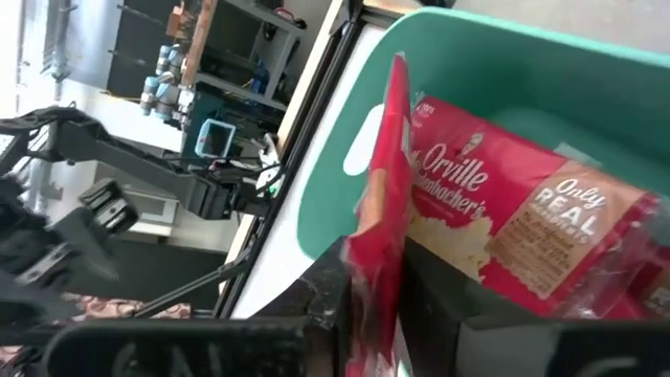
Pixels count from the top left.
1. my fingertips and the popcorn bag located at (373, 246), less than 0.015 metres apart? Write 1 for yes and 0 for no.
0
